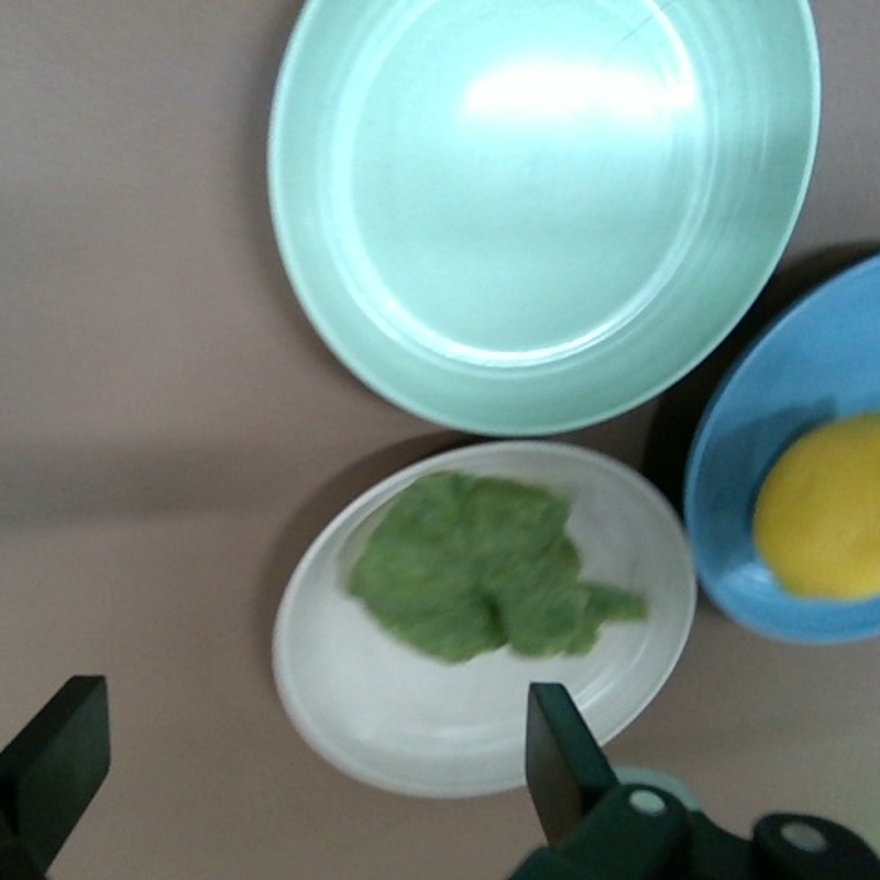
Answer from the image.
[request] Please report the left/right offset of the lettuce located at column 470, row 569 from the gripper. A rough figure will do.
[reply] 6 centimeters to the right
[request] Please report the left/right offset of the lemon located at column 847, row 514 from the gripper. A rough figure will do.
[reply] 21 centimeters to the right
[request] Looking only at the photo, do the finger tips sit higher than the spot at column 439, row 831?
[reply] yes
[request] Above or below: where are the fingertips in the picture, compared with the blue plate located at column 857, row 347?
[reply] below
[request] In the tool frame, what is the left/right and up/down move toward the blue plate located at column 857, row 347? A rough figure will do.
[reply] 23 centimeters to the right, then 9 centimeters up
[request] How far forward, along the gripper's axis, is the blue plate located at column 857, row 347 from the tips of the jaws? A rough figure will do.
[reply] 16 centimeters
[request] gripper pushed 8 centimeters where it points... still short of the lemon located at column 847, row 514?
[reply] yes
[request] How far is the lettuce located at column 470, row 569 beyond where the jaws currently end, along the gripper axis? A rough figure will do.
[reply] 15 centimeters
